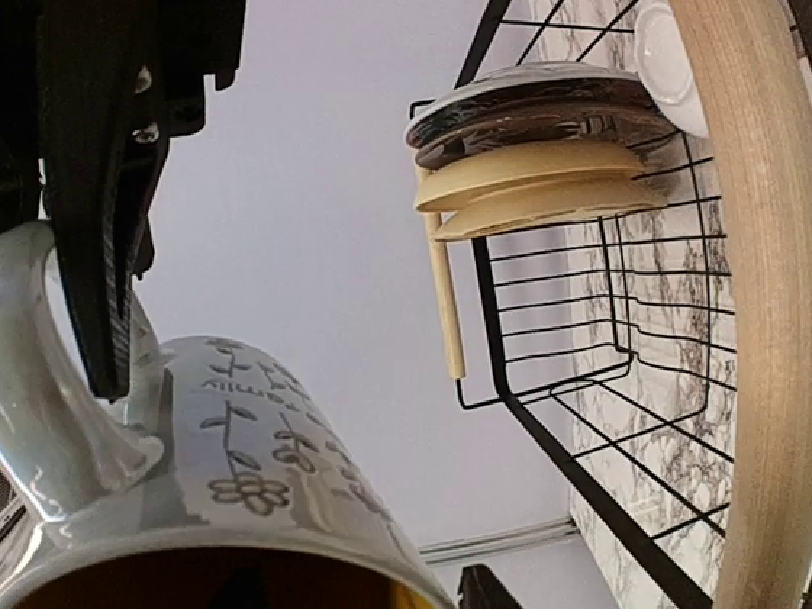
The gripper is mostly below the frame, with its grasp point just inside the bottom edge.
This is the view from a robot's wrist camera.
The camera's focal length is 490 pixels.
| side offset from the jaws to the tan bird plate seen at (453,187) | right 6.4 centimetres |
| camera-to-tan bird plate seen at (453,187) distance | 32.3 centimetres |
| Vertical direction from the gripper axis to the tan bird plate seen at (453,187) in wrist view | up |
